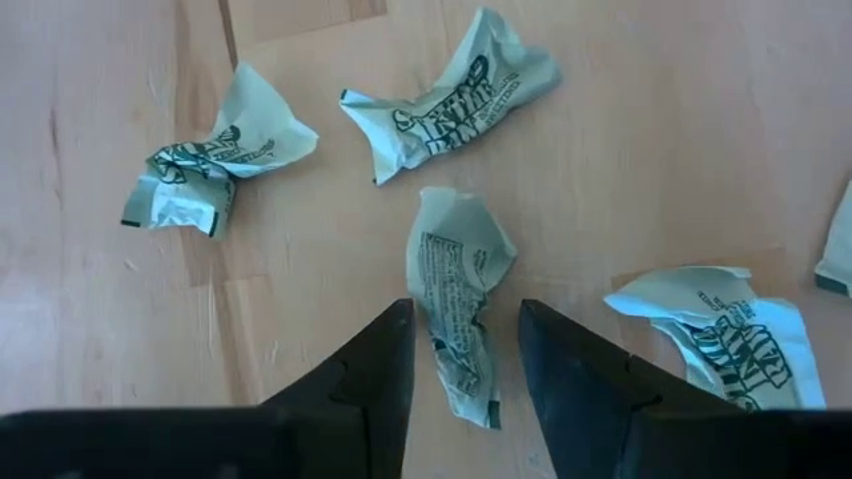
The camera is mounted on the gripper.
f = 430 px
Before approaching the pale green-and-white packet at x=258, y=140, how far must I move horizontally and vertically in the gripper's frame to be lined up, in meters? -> You'd move 0.054 meters to the left and 0.043 meters up.
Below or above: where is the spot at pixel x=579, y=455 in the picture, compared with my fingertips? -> The spot at pixel x=579, y=455 appears below the fingertips in the picture.
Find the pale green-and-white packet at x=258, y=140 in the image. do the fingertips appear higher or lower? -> The fingertips are lower in the image.
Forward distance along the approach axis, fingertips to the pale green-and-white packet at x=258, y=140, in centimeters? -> 1.5 centimeters forward.
